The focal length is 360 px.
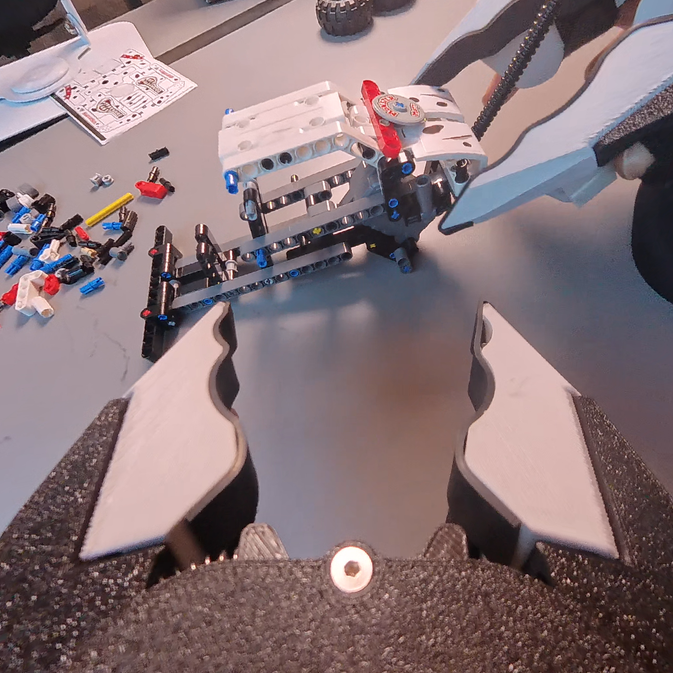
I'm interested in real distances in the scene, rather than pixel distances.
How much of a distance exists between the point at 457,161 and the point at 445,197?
0.64 inches

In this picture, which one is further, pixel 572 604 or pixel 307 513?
pixel 307 513

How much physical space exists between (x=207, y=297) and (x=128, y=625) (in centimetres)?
18.8

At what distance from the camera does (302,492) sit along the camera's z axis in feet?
0.556

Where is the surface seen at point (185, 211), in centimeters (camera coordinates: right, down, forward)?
(-11.1, -9.4, 28.1)

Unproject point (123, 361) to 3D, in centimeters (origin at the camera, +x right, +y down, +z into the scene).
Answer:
(-12.5, 1.5, 22.5)

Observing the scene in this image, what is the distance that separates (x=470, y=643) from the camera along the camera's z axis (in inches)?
1.71

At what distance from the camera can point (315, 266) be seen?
209 millimetres

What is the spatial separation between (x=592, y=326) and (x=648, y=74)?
108 millimetres

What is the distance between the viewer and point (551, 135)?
132mm

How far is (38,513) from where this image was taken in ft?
0.218

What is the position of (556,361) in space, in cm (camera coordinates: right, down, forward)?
(11.1, 1.2, 17.3)

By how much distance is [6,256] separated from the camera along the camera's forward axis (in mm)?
288

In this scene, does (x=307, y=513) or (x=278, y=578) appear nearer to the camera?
(x=278, y=578)

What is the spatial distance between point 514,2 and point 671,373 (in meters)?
0.179

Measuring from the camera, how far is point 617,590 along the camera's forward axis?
5.0 cm

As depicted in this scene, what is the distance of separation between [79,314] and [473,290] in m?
0.251

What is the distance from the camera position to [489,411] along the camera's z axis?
0.270ft

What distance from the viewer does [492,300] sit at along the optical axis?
0.196 metres

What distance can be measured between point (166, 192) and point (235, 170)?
0.173m
